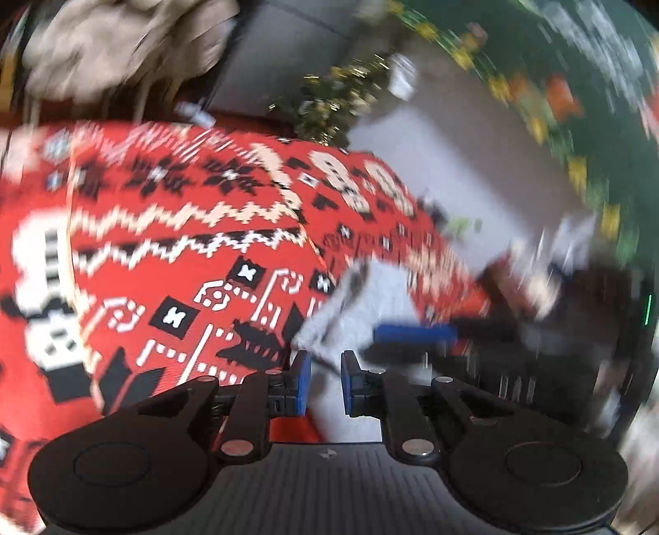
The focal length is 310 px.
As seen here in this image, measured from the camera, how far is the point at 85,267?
0.162m

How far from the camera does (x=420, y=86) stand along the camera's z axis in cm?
106.8

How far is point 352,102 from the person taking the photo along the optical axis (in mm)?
1191

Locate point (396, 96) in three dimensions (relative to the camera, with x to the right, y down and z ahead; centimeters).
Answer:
(28.5, -80.1, 108.1)

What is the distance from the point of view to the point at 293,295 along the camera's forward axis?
0.856 feet

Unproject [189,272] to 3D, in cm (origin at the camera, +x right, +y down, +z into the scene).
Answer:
(-10.5, -1.1, 21.4)

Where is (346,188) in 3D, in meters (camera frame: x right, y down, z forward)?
(0.025, -0.140, 0.421)

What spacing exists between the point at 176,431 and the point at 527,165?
1.184m

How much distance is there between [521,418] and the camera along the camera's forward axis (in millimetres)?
62

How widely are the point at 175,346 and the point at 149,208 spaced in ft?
0.405

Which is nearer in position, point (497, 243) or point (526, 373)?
point (526, 373)

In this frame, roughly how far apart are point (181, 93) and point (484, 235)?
1548mm

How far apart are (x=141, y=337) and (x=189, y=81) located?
154.1cm

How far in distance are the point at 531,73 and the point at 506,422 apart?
3.624 ft

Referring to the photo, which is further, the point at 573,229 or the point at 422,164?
the point at 422,164

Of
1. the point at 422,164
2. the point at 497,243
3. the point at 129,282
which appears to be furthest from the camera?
the point at 422,164

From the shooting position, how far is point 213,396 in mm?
81

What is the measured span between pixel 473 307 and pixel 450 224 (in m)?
0.747

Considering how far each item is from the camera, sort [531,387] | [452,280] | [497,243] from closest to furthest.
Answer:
[531,387], [452,280], [497,243]

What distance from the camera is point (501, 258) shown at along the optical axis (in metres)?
0.734

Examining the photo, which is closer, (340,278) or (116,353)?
(116,353)

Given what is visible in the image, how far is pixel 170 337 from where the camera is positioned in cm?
18.0

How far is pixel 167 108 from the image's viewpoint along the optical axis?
1055mm
